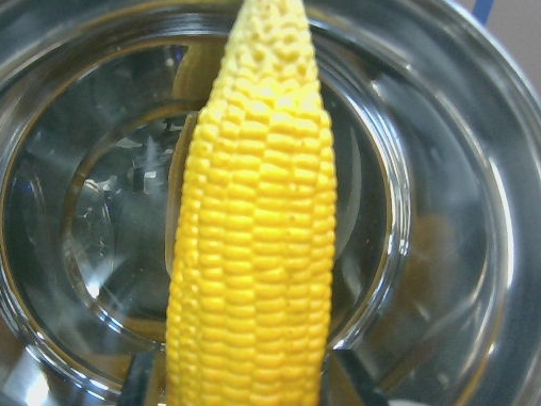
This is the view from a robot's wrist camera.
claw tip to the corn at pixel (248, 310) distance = 4 cm.
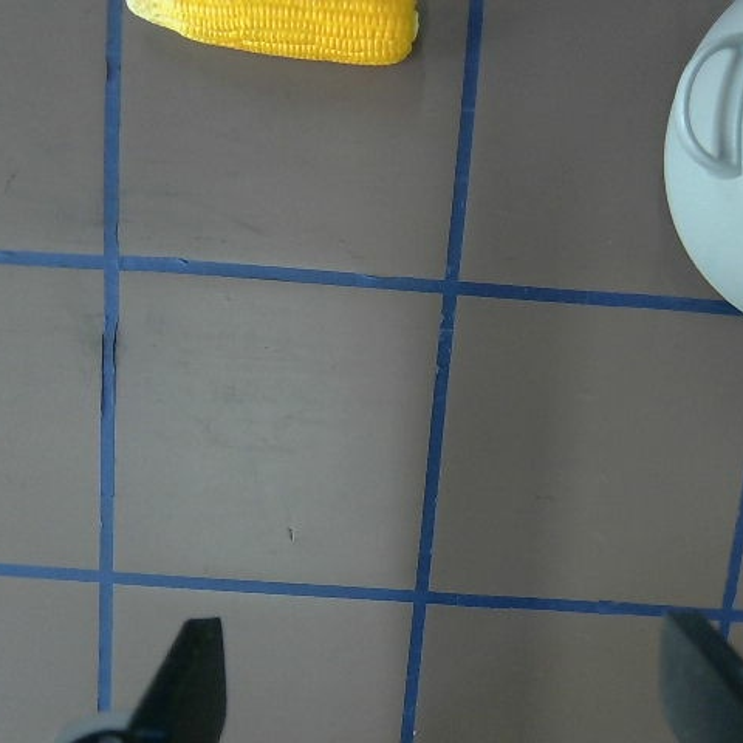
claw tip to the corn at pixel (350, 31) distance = 39 cm.
